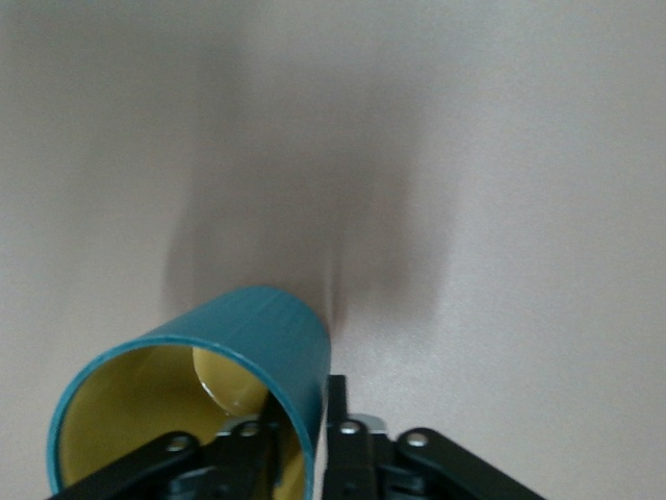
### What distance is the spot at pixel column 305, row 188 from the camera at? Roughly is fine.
About 20 cm

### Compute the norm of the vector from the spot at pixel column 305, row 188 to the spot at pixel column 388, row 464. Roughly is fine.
About 13 cm

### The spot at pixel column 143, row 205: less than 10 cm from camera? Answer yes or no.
No

